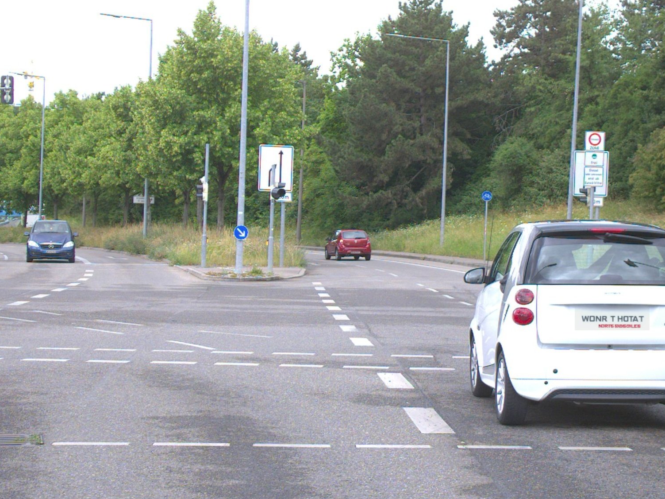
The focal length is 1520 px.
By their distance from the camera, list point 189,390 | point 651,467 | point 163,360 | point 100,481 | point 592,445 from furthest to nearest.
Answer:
point 163,360 → point 189,390 → point 592,445 → point 651,467 → point 100,481

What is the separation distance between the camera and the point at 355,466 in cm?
947

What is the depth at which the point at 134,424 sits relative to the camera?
37.2 feet

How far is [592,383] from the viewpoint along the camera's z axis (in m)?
10.7

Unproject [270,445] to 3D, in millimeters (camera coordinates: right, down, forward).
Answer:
(-427, 1335, 10426)

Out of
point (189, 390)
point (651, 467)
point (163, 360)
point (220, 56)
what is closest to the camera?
point (651, 467)

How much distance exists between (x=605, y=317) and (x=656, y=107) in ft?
232

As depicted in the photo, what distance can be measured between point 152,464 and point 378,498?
66.1 inches

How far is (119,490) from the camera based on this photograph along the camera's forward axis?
859cm

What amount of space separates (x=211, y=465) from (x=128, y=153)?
7001cm

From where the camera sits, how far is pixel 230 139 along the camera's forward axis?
2393 inches

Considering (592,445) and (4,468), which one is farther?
(592,445)

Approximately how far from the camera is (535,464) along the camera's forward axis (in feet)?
31.5

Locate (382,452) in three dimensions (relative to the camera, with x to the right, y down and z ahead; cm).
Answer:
(33, 135, 1014)

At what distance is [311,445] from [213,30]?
53.6 meters

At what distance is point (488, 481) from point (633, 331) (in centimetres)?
219

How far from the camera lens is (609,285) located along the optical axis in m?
11.3

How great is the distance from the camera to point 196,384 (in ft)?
46.3

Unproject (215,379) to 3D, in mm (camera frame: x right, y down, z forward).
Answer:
(-1129, 1247, 14645)

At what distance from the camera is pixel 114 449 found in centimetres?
1008

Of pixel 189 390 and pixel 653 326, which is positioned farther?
pixel 189 390

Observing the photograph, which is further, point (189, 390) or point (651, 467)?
point (189, 390)

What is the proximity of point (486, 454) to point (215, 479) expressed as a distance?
6.65 feet
